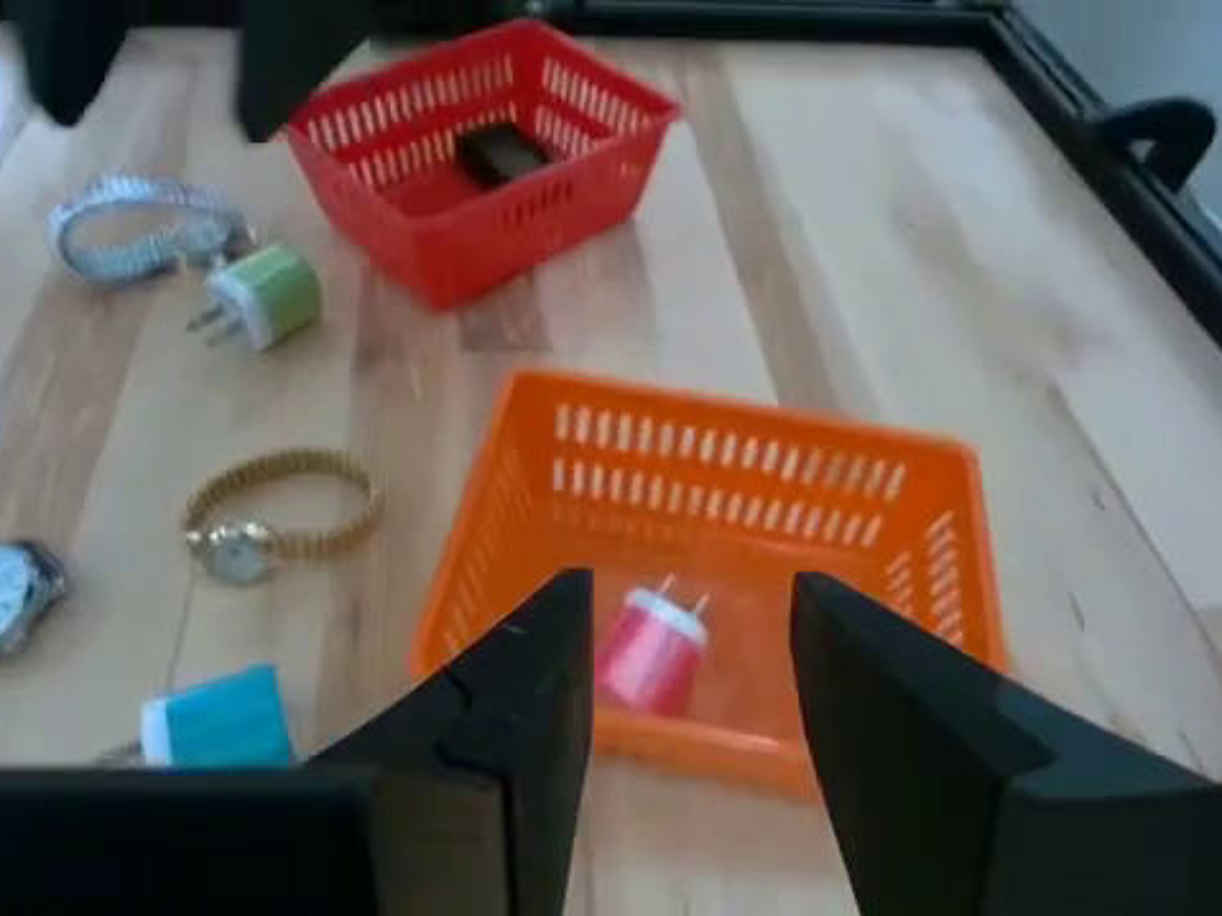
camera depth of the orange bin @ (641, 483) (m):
0.288
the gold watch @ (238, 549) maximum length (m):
0.065
